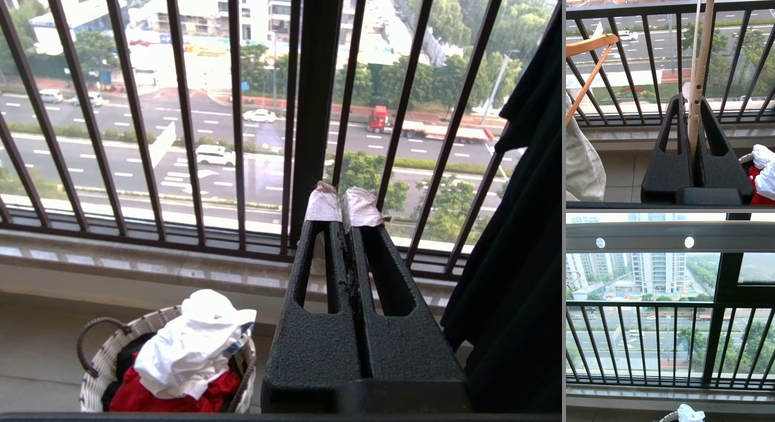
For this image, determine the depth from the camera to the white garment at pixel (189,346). Roughly 81.4 cm
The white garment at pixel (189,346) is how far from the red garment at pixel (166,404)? Roughly 13.5 cm
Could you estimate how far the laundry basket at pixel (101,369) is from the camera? Roughly 92.8 cm
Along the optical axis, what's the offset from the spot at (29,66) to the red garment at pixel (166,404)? Roughly -14.5 cm
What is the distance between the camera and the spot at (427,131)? Roughly 86.6 cm
